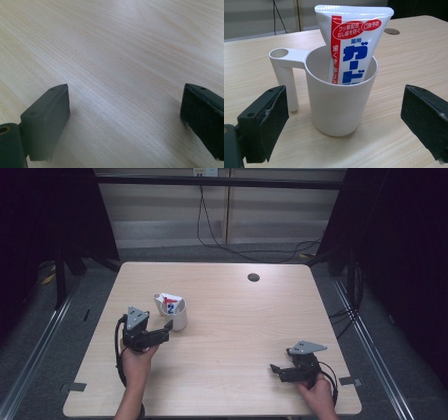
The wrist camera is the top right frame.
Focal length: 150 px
**Question:** What's the range from the camera to the white toothpaste tube seen at 353,42?
**Answer:** Along the camera's viewing axis, the white toothpaste tube seen at 353,42 is 12.0 cm out.

**Question:** Depth to point 297,149, please.
**Answer:** The z-distance from the camera to point 297,149 is 18.4 cm.

**Question:** In this picture, how far from the camera is the side handle seen at 285,75?
**Answer:** The side handle seen at 285,75 lies at roughly 17.4 cm from the camera.

**Question:** What's the camera's distance to the white plastic cup seen at 340,101?
**Answer:** The estimated depth of the white plastic cup seen at 340,101 from the camera is 14.7 cm.

**Question:** Estimate the camera's range to point 353,63.
**Answer:** The camera is separated from point 353,63 by 12.7 cm.

**Question:** Looking at this photo, what's the depth of point 244,26?
**Answer:** The camera sees point 244,26 at a depth of 119.2 cm.

**Question:** Figure out whether point 234,143 or point 225,52 is nearer the camera.
**Answer:** Looking at point 225,52 and point 234,143, what sits nearer the lens is point 234,143.

**Question:** Is it more than 7.1 cm from the camera to point 345,110? Write 1 for yes and 0 for no.
**Answer:** 1

